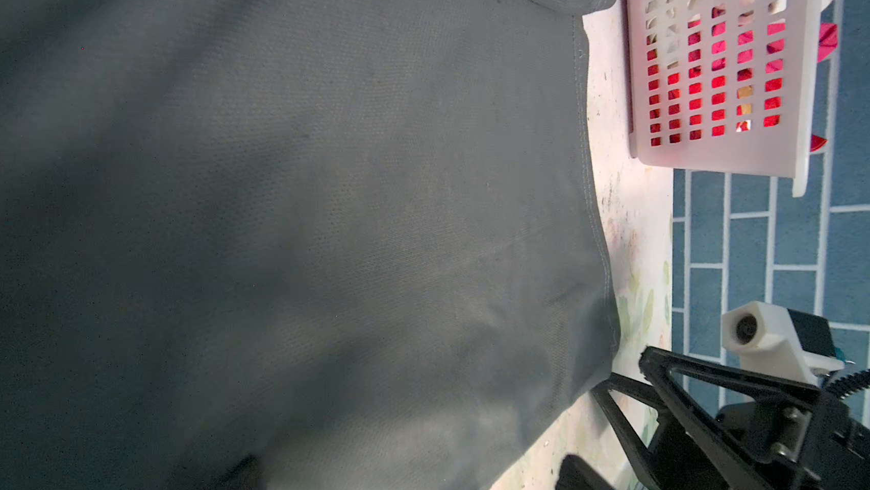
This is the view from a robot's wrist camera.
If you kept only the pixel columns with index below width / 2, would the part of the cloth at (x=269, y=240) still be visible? yes
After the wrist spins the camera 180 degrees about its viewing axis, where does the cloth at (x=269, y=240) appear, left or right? right
